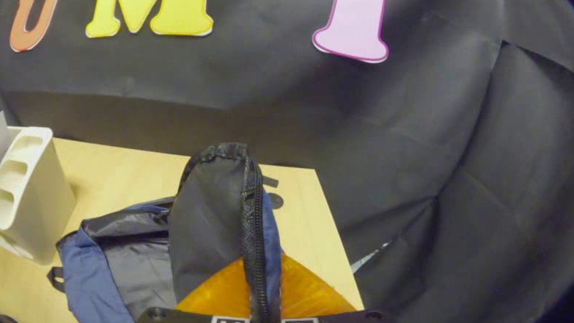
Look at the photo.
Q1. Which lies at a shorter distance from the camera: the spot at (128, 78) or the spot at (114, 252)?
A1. Closer: the spot at (114, 252)

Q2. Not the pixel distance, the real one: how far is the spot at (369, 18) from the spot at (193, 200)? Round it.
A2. Approximately 0.50 metres.

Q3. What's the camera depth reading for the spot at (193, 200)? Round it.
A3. 0.16 metres.

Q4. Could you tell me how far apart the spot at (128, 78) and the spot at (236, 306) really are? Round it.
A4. They're about 0.60 metres apart.

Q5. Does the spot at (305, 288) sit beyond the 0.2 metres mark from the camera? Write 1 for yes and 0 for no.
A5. 0

